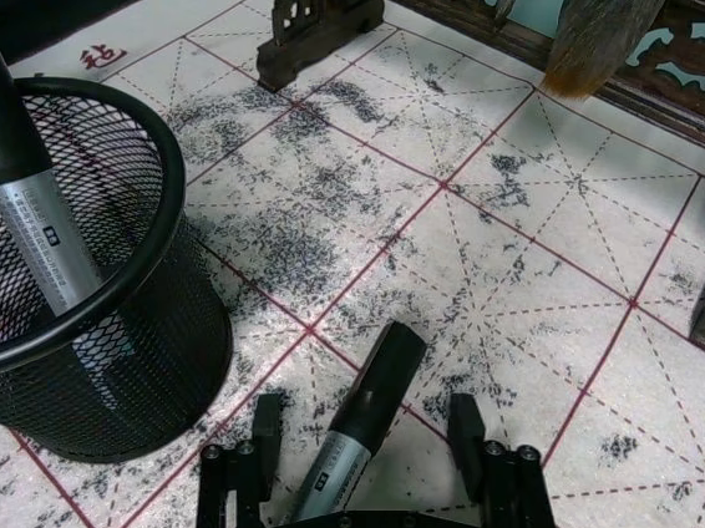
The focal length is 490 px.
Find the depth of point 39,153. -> Around 12.8 cm.
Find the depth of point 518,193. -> Around 24.5 cm.
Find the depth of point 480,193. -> Around 24.4 cm.
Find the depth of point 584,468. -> Around 17.8 cm.
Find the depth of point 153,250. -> Around 10.7 cm.
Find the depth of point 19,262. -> Around 19.4 cm.
